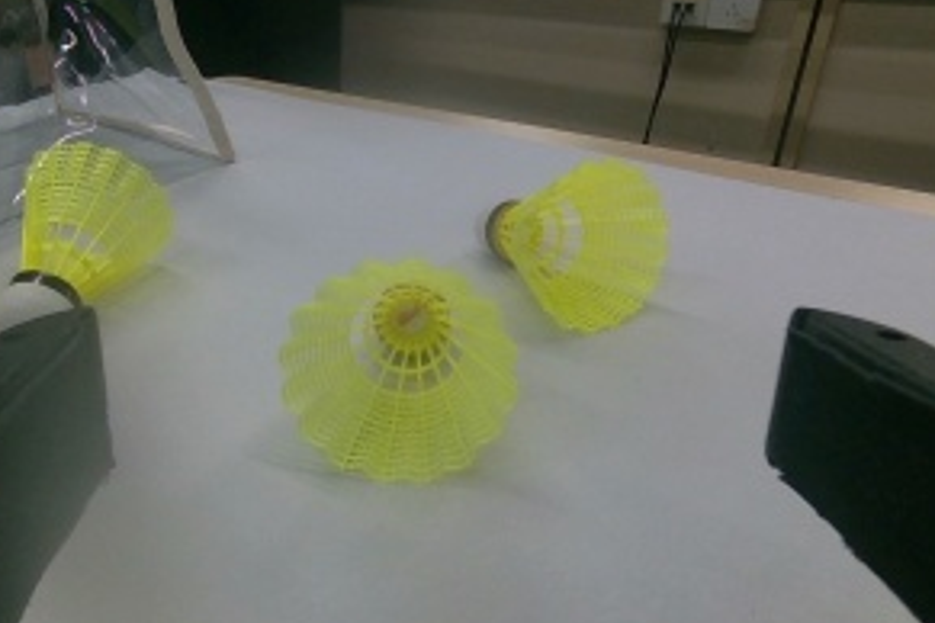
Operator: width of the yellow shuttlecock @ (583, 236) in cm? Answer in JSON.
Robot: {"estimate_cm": 5.9}
